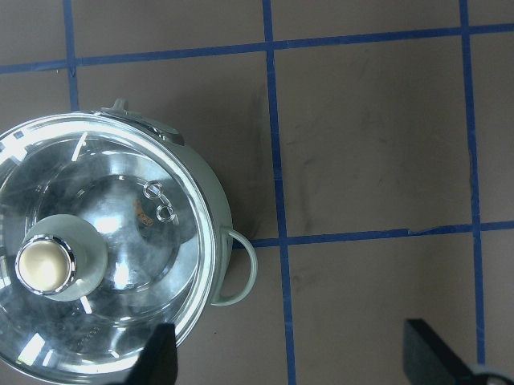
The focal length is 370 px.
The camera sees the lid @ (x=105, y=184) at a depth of 36.8cm.
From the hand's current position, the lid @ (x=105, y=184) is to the left.
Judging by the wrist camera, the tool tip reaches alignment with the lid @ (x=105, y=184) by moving up.
